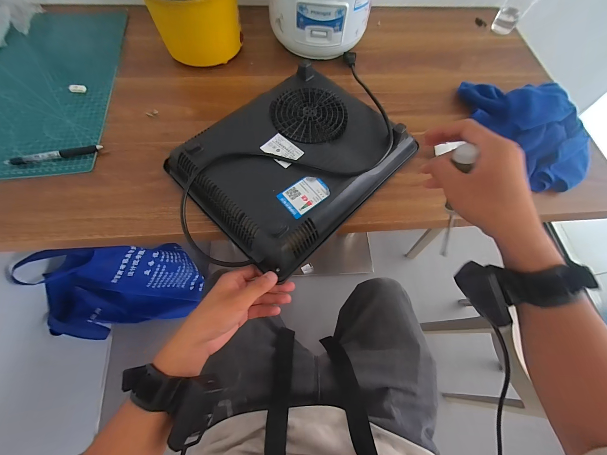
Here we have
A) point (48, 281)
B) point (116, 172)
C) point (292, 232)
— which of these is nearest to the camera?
point (292, 232)

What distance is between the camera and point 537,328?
271 mm

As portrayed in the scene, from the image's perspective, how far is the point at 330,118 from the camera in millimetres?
417

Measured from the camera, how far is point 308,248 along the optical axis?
35.7 cm

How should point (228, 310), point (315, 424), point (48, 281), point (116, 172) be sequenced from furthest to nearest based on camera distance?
1. point (48, 281)
2. point (116, 172)
3. point (315, 424)
4. point (228, 310)

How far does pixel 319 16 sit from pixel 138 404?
2.081ft

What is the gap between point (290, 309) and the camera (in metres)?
1.041

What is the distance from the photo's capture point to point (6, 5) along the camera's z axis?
56.0cm

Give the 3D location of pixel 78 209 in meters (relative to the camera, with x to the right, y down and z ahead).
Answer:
(-0.340, -0.028, 0.388)

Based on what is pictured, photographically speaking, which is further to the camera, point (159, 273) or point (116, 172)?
point (159, 273)

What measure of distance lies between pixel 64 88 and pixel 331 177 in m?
0.544

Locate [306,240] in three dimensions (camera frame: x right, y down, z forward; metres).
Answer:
(0.004, 0.017, 0.347)

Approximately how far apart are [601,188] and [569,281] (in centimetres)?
42.6

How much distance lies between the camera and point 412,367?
1.503 ft

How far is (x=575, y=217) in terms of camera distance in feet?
1.709

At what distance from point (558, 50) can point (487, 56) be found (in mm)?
744

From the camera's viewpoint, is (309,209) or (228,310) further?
(309,209)

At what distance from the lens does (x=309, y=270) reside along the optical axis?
3.518ft

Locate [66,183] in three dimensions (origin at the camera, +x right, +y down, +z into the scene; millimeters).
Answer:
(-371, -70, 401)

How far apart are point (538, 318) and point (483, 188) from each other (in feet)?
0.511

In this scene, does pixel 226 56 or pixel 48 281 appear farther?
pixel 48 281

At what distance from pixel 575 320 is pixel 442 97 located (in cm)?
46.9

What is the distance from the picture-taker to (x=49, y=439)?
0.757m
